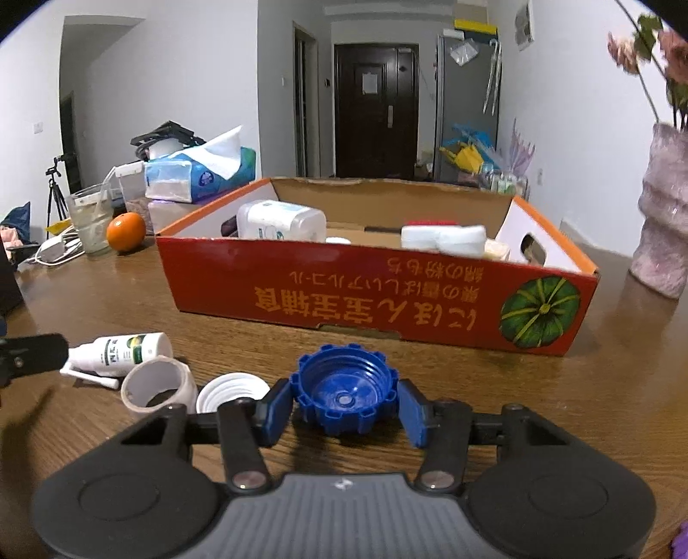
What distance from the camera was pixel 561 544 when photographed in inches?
1.25

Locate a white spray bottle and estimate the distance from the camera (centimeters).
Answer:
(122, 350), 17.0 centimeters

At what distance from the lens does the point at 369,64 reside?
341.3 centimetres

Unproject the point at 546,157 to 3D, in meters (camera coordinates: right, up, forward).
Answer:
(1.033, 0.786, 1.267)

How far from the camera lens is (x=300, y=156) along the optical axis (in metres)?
3.28

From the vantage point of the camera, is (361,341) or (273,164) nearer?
(361,341)

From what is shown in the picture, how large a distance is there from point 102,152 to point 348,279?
4012 millimetres

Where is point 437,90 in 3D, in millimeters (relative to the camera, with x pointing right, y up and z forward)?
(785, 1859, 2169)

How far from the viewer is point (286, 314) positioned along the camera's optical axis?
0.23 metres

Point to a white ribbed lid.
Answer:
(230, 391)

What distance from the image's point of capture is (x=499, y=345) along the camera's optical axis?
204 millimetres

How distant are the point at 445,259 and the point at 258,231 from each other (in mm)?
177

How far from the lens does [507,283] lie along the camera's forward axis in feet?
0.58

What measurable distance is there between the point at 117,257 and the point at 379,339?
394mm

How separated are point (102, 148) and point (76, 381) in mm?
3907

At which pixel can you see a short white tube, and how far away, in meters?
[157,382], 0.167 meters

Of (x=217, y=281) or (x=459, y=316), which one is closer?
(x=459, y=316)

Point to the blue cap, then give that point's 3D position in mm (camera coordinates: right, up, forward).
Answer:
(344, 393), at (-1, -39, 148)

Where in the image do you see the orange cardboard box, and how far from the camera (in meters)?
(374, 296), 0.202 meters

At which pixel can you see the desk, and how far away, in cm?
(559,408), 16.1 cm

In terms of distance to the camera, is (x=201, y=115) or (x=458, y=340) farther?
(x=201, y=115)

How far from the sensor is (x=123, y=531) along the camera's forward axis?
3.4 cm

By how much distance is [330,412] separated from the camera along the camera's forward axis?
0.416ft
